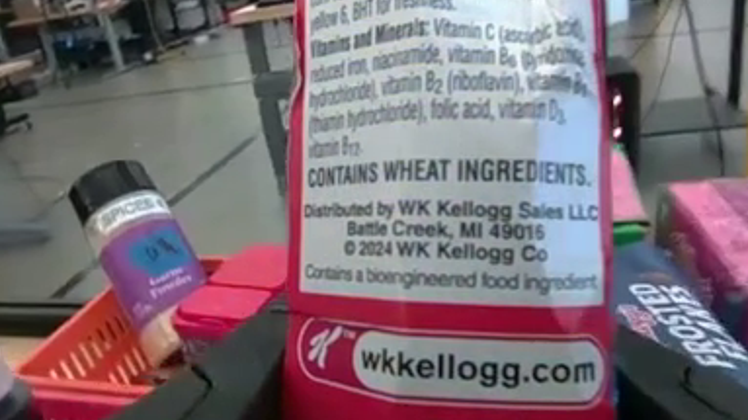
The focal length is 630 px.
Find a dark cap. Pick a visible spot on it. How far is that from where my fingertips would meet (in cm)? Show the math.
Where the fingertips would meet: pixel (411, 309), depth ≈ 10.9 cm
Dark cap: pixel (120, 178), depth ≈ 34.4 cm
Ahead = object depth - fingertip depth = 34.4 - 10.9 = 23.5 cm
Right of the fingertips ≈ -13.6 cm
Down from the fingertips ≈ -3.1 cm
Total distance = √(ahead² + right² + down²) = √(23.5² + (-13.6)² + (-3.1)²) = 27.3 cm
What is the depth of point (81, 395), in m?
0.26
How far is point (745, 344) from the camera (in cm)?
15.2
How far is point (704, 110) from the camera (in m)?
2.52
